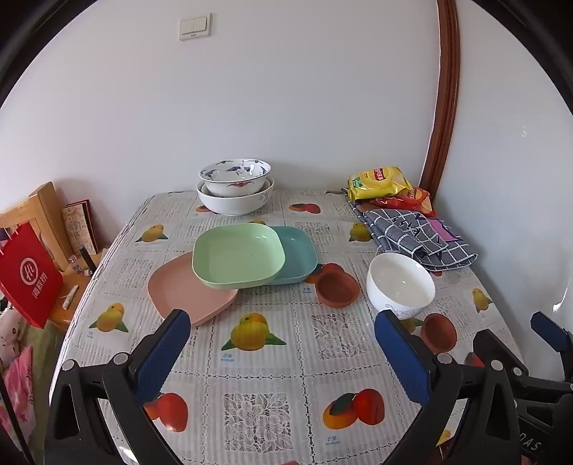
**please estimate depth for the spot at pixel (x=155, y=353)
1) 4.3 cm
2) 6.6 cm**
2

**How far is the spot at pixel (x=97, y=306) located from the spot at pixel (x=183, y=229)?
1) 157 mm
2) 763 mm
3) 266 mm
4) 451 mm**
3

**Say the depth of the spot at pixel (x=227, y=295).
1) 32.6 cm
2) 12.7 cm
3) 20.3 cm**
1

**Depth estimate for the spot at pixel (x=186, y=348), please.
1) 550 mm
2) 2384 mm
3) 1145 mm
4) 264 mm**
4

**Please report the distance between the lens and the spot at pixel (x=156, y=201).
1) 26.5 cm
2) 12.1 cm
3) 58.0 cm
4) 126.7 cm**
3

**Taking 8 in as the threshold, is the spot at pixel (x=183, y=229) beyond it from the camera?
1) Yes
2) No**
1

